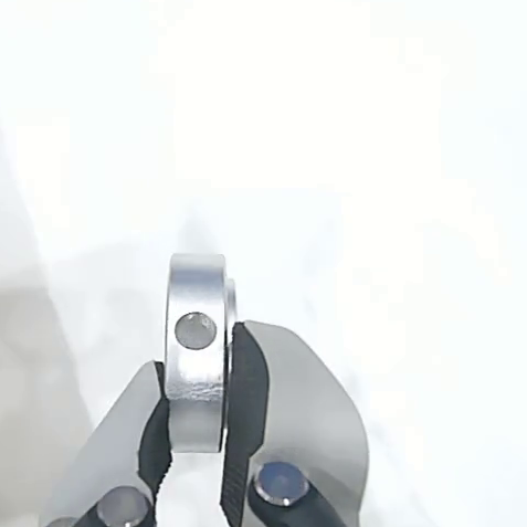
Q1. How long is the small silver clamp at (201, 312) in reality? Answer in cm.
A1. 4.2 centimeters.

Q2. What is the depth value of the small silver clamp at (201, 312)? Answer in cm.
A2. 11.0 centimeters or so.

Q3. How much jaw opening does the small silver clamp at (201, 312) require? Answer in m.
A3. Roughly 0.013 meters.

